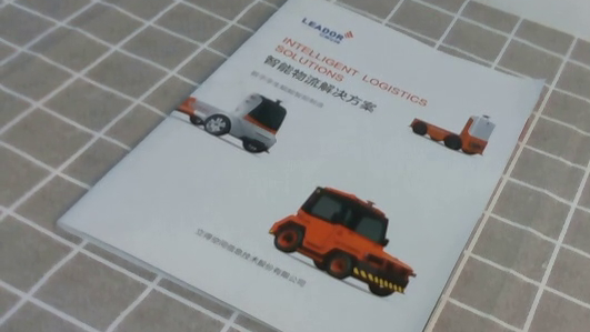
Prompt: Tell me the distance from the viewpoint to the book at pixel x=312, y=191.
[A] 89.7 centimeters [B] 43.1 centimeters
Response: B

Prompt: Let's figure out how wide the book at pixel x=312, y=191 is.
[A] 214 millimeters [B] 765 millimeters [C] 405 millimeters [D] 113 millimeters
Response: A

